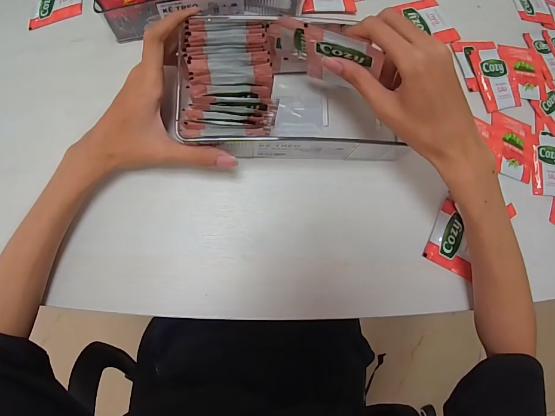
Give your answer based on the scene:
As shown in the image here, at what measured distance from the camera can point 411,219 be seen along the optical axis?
0.352m

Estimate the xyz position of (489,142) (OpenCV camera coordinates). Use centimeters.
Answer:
(24.0, -7.6, 36.1)

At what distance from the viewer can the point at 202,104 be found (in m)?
0.276

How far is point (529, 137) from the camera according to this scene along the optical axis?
369 millimetres

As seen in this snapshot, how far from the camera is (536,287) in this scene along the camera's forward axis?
35.6 centimetres

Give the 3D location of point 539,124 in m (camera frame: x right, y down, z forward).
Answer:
(0.336, -0.110, 0.374)

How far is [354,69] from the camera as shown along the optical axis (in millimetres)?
279

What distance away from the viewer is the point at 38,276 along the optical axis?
11.39 inches

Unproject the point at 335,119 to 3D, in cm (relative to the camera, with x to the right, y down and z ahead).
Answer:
(5.8, -8.8, 35.7)

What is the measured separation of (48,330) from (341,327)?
3.064ft

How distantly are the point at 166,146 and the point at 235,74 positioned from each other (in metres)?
0.081

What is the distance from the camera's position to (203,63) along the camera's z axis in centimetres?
27.2

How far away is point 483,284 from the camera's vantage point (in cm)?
30.7

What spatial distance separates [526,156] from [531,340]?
0.215 metres

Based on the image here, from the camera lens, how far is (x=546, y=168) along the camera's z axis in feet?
1.196

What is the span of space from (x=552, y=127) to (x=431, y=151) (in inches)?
10.60

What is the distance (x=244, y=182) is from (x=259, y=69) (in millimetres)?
111

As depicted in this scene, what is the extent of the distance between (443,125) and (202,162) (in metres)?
0.192
